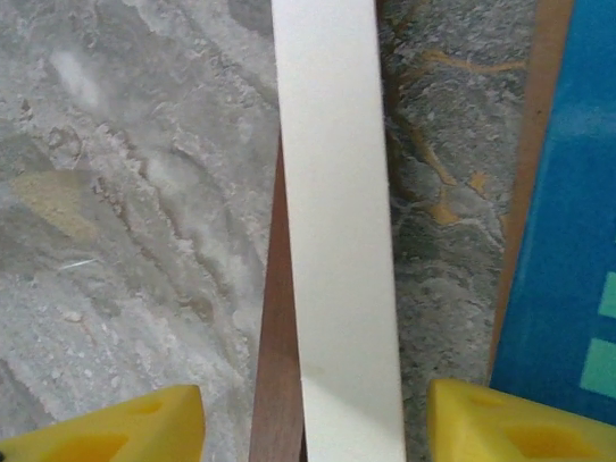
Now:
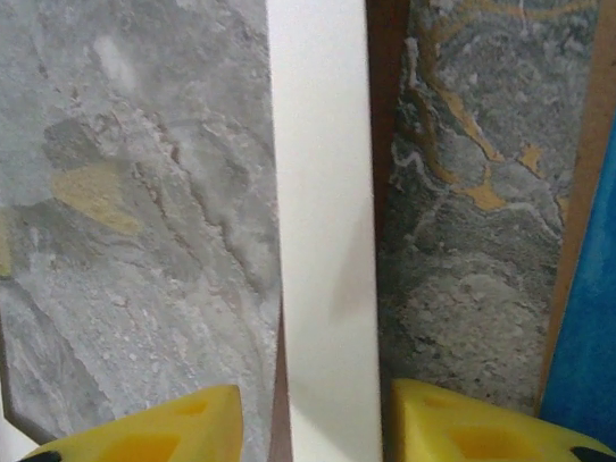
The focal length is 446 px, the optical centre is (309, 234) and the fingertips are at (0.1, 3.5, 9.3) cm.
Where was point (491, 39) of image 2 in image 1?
[445, 85]
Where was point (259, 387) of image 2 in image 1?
[230, 392]
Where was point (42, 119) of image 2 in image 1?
out of view
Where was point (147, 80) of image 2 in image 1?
[113, 98]
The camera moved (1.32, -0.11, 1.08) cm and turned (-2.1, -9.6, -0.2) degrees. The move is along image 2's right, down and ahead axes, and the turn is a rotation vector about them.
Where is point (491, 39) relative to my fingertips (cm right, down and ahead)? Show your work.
Match in image 1: (445, 85)
Lens distortion: small
Without the rotation = (445, 85) rotated by (2.1, 9.6, 0.2) degrees = (535, 56)
Shift in x = 535 - 491 = 44 px
Pixels from centre = 535 - 309 = 226 px
Depth = (focal length * move right - pixels from centre * move ahead) / shift = (446 * 1.32 - 226 * 1.08) / 44 = (588.72 - 244.08) / 44 = 344.64 / 44 = 7.8 cm
Right of the camera = (x - centre x) * depth / focal length = (491 - 309) * 7.8 / 446 = 3.2 cm
Down from the camera = (y - centre y) * depth / focal length = (39 - 234) * 7.8 / 446 = -3.4 cm
Offset = (right, down, depth) - fingertips = (3.2, -3.4, 7.8) - (0.1, 3.5, 9.3) = (3.1, -6.9, -1.5) cm
Between the fingers? no
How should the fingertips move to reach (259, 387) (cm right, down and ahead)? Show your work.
Match in image 1: (230, 392)
Lens distortion: small
Without the rotation = (230, 392) rotated by (2.1, 9.6, 0.2) degrees = (306, 371)
Shift in x = 306 - 259 = 47 px
Pixels from centre = 306 - 309 = -3 px
Depth = (focal length * move right - pixels from centre * move ahead) / shift = (446 * 1.32 - (-3) * 1.08) / 47 = (588.72 - (-3.24)) / 47 = 591.96 / 47 = 12.6 cm
Right of the camera = (x - centre x) * depth / focal length = (259 - 309) * 12.6 / 446 = -1.4 cm
Down from the camera = (y - centre y) * depth / focal length = (387 - 234) * 12.6 / 446 = 4.3 cm
Offset = (right, down, depth) - fingertips = (-1.4, 4.3, 12.6) - (0.1, 3.5, 9.3) = (-1.5, 0.8, 3.3) cm
Between the fingers? no
